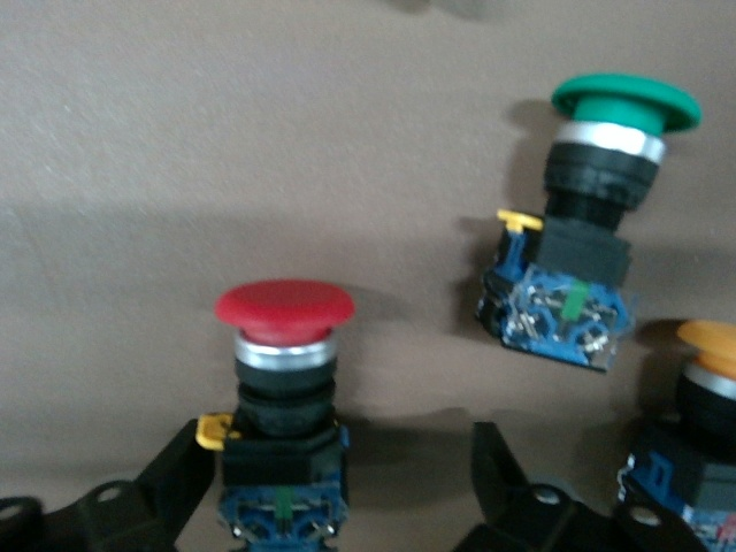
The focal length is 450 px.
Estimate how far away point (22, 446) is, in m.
0.145
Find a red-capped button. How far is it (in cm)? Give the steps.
Position in the image: (280, 313)
Endpoints: (215, 312), (352, 312)
Size in pixels = 352 - 215 = 137 px
Actual size ~ 3.6 cm
Depth = focal length * actual size / size in pixels = 450 * 3.6 / 137 = 11.8 cm
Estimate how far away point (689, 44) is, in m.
0.140
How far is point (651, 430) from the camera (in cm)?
15.3
